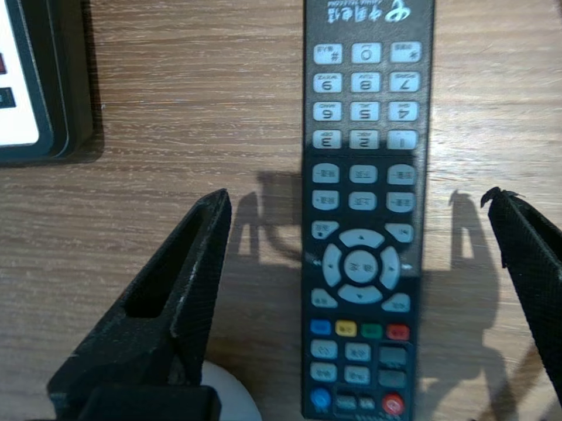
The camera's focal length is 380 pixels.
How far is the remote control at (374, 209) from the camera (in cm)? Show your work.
True size: about 4.7 cm
Edges: (303, 208), (423, 210)
Apparent size = sqrt((423 - 303)^2 + (210 - 208)^2) = 120 px
Distance from the camera = focal length * true size / apparent size = 380 * 4.7 / 120 = 14.9 cm
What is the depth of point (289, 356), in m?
0.18
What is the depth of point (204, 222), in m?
0.10
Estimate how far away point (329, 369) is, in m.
0.16
